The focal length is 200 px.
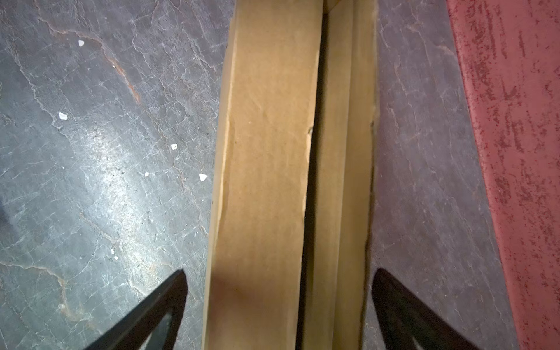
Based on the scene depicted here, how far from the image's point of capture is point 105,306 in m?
0.226

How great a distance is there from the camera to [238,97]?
104 mm

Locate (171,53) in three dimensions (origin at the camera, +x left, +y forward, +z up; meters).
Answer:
(0.131, 0.243, 0.137)

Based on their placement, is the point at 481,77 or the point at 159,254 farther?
the point at 481,77

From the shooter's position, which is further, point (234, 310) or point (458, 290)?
point (458, 290)

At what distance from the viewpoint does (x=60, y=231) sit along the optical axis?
216 mm

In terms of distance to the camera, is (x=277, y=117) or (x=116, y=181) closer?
(x=277, y=117)

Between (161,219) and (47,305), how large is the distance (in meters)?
0.138

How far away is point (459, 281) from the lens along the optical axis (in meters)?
0.352

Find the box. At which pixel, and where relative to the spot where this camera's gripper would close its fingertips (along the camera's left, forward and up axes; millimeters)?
[267, 181], offset (6, 14, 45)

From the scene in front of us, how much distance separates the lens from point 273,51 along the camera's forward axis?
11.0cm

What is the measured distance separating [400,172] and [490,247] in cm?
24.5

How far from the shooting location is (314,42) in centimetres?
11.8

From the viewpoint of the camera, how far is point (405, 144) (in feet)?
1.069

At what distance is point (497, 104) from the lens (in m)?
0.343

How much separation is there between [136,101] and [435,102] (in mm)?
459

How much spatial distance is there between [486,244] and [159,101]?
593 millimetres

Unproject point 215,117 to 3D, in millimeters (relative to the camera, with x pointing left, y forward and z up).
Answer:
(79, 255, 65)
